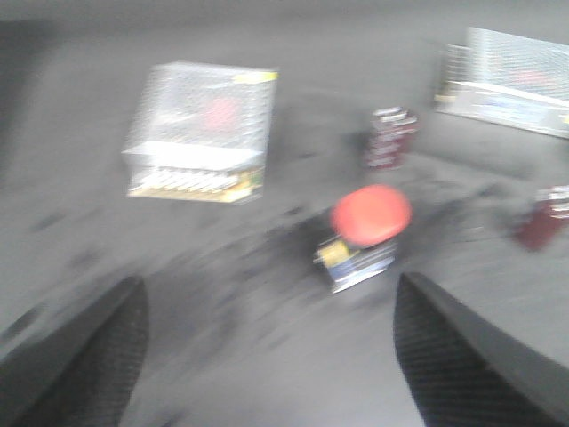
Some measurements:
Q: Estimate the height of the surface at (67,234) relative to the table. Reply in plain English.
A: The surface at (67,234) is 0.0 centimetres above the table.
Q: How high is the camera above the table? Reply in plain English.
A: The camera is 30.4 centimetres above the table.
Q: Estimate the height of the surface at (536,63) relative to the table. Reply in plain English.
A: The surface at (536,63) is 3.9 centimetres above the table.
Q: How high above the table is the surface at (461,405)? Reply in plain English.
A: The surface at (461,405) is 21.7 centimetres above the table.
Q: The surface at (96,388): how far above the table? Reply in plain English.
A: Relative to the table, the height of the surface at (96,388) is 21.6 centimetres.
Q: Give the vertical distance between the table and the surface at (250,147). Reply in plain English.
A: Measured up from the table, the surface at (250,147) is at 3.9 centimetres.
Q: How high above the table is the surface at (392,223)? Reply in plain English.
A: Relative to the table, the height of the surface at (392,223) is 7.5 centimetres.
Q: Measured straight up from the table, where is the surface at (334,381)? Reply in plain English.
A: Relative to the table, the height of the surface at (334,381) is 0.0 centimetres.
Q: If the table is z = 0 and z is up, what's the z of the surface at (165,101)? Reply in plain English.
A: The surface at (165,101) is 3.9 centimetres above the table.
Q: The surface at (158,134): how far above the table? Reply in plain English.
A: The surface at (158,134) is 4.0 centimetres above the table.
